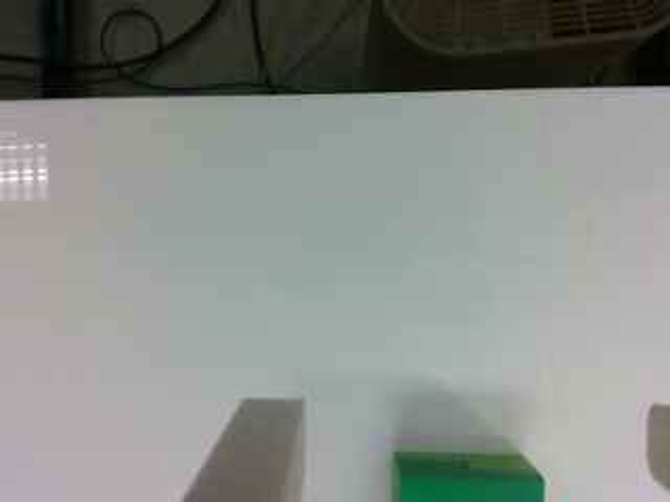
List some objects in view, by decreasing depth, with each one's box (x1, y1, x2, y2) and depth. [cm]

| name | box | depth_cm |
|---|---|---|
| black cable | [0, 0, 222, 71] | 121.4 |
| beige plastic fan | [366, 0, 670, 88] | 83.8 |
| green box | [394, 452, 544, 502] | 26.4 |

